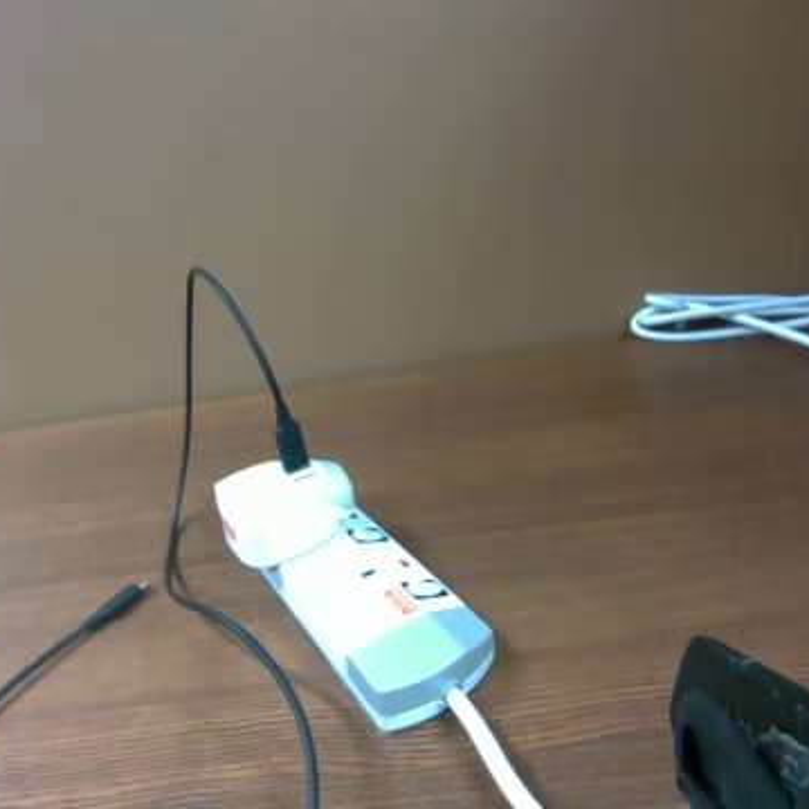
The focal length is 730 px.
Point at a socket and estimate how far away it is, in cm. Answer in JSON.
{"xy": [353, 594], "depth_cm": 34.7}
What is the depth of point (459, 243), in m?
0.604
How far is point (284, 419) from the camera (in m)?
0.389
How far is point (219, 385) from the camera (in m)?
0.641
